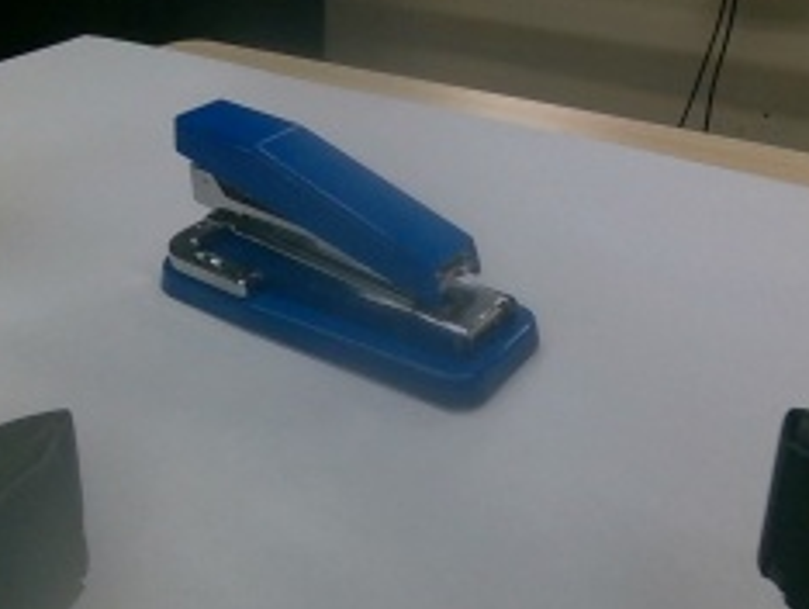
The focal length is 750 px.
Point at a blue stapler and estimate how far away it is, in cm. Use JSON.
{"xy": [316, 261], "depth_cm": 24.4}
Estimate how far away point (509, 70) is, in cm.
143.3
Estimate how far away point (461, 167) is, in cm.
35.5
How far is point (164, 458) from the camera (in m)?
0.207
